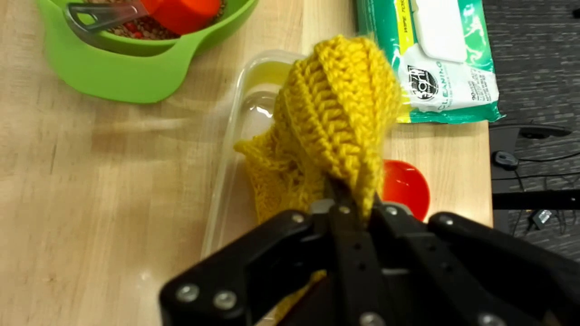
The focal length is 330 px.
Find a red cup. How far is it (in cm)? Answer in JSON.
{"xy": [405, 187], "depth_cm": 31.7}
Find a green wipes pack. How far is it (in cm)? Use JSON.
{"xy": [429, 32], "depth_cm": 32.9}
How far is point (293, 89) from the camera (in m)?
0.165
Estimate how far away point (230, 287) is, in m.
0.088
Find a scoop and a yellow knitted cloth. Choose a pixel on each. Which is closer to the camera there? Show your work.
Scoop: at (184, 16), depth ≈ 26.4 cm
Yellow knitted cloth: at (337, 107), depth ≈ 15.1 cm
Comparison: 15.1 < 26.4
Closer: yellow knitted cloth
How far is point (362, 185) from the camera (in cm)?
13.9
